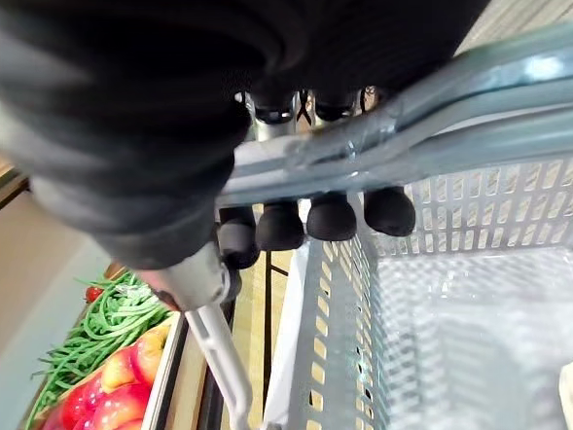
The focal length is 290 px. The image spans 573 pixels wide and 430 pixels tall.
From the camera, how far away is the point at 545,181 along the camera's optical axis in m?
0.255

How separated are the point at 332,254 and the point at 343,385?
4.04 inches

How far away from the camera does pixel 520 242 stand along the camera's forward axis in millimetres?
311

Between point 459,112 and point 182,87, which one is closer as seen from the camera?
point 182,87

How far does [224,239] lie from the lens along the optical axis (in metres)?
0.120

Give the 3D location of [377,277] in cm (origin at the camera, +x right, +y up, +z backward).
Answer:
(10.7, -7.4, -34.6)

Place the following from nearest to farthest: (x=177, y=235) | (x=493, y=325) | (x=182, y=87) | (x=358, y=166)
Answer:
(x=182, y=87)
(x=177, y=235)
(x=358, y=166)
(x=493, y=325)

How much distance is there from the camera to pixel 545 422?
0.234 metres

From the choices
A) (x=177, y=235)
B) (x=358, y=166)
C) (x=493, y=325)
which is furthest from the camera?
(x=493, y=325)

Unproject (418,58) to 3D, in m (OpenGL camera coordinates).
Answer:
(0.031, 0.037, -0.071)

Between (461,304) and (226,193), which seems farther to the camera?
(461,304)

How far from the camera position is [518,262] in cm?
31.0

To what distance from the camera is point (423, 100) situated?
0.079m

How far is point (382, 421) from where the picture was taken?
261 millimetres

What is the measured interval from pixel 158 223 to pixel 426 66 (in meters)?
0.074

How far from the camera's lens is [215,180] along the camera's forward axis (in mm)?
62

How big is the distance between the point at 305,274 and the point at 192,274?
13.7cm

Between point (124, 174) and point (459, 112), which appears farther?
point (459, 112)

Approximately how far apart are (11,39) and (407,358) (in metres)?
0.340

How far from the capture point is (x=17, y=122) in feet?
0.145

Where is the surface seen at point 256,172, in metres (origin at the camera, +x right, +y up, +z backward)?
(-0.010, 0.015, -0.101)

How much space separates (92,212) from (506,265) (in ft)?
1.221
